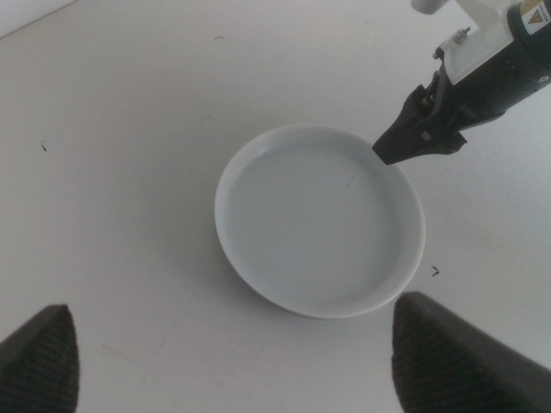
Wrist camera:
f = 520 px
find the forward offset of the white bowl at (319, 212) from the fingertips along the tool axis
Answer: I'd say 35.5 centimeters.
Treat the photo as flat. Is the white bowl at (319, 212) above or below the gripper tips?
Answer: The white bowl at (319, 212) appears above the gripper tips in the photo.
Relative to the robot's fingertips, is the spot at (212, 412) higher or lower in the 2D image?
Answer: The spot at (212, 412) is lower in the 2D image.
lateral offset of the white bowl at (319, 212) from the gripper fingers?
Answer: 8.9 centimeters right, approximately.
